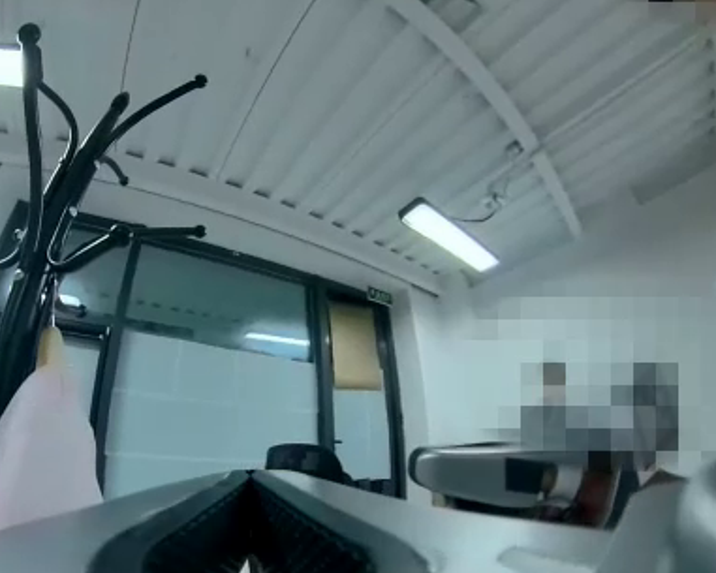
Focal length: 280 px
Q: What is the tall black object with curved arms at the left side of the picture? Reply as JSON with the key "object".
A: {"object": "coat rack"}
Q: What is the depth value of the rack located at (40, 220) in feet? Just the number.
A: 0.6
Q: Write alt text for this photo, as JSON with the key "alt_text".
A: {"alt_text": "A tilted, low-angle view of a white room with a ridged ceiling, a bright rectangular light, dark-framed glass panels and a blurred-out area on the right."}
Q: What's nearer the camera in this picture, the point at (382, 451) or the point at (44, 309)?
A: point at (44, 309)
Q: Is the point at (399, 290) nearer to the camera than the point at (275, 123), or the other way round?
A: point at (275, 123)
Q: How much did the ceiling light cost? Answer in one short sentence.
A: I can't tell its price from the photo.
